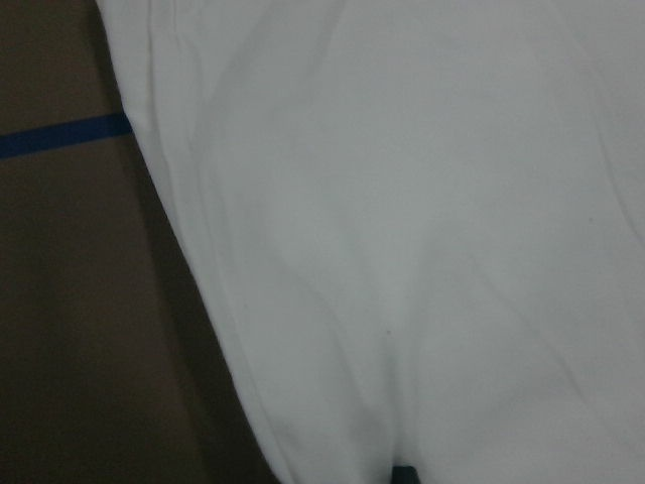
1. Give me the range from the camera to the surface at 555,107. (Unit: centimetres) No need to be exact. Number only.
21
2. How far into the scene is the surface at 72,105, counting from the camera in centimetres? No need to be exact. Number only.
19
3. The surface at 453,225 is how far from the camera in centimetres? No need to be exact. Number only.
19
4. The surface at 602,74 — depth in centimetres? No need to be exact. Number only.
21
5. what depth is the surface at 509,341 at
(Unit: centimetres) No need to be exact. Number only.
18
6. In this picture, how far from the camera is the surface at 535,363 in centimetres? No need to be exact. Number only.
18
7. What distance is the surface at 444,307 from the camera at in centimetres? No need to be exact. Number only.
18
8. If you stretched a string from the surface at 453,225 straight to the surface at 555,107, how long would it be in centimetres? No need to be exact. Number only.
8
